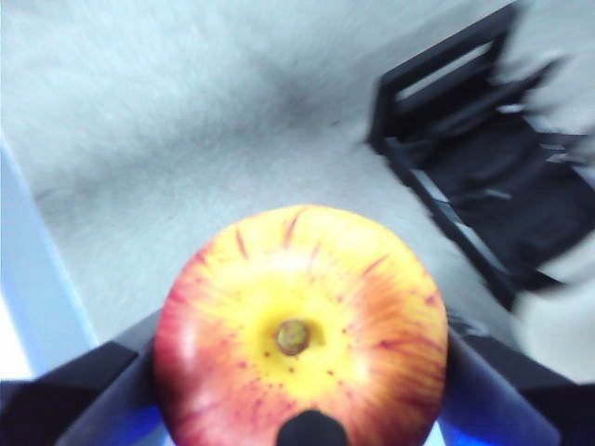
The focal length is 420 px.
Q: As seen in the photo, which lies farther from the camera: the spot at (482, 217) or the apple seen at (299, 321)?
A: The spot at (482, 217)
Q: For this image, determine the depth of the spot at (231, 85).
A: 36.8 centimeters
Q: Looking at this photo, what's the depth of the spot at (232, 414)?
A: 7.9 centimeters
Q: delta depth the spot at (6, 118) vs the spot at (488, 349)?
A: 27.1 centimeters
Q: how far away is the spot at (238, 125) from the camera in this shot
A: 35.5 centimeters
